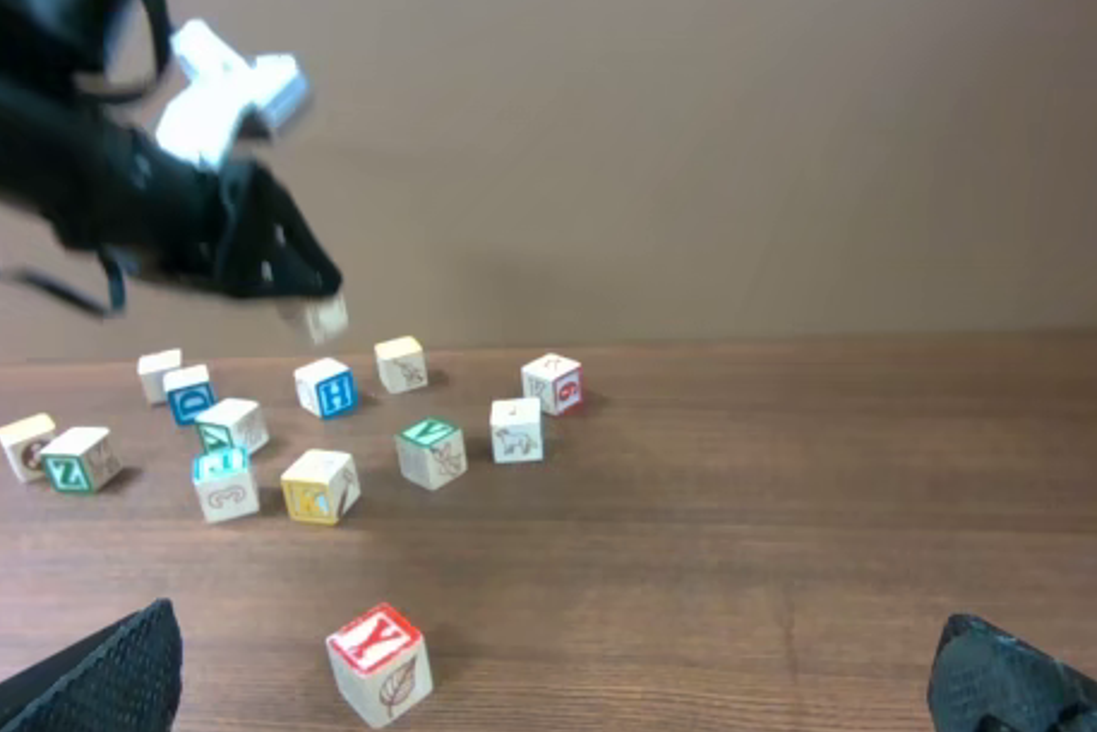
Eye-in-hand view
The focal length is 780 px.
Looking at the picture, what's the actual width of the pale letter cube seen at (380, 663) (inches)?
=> 1.5 in
